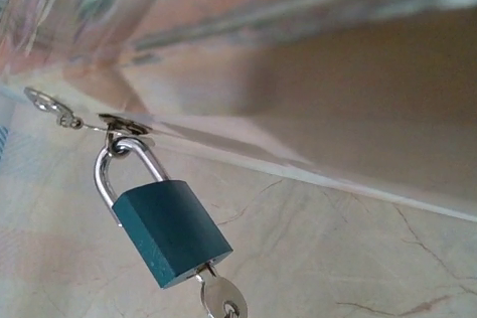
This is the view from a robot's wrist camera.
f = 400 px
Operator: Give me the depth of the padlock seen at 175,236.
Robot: Approximately 0.098 m.
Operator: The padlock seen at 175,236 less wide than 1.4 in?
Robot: yes
